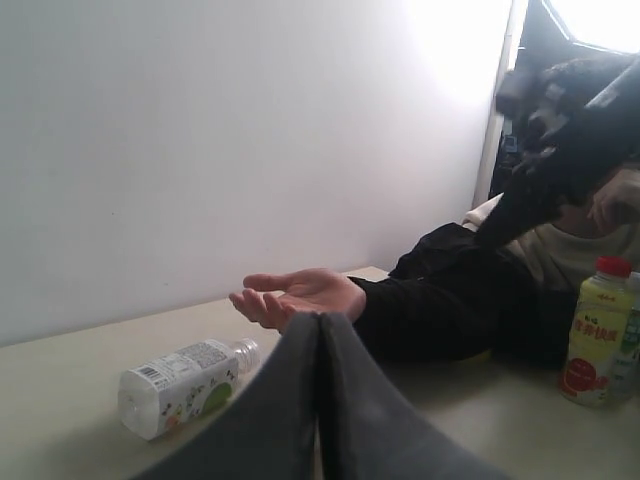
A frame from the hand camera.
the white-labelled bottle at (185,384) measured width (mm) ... 72
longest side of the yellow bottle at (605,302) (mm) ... 199
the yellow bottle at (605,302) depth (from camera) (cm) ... 61.0
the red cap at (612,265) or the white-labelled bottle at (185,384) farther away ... red cap
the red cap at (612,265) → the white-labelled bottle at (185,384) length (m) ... 0.524
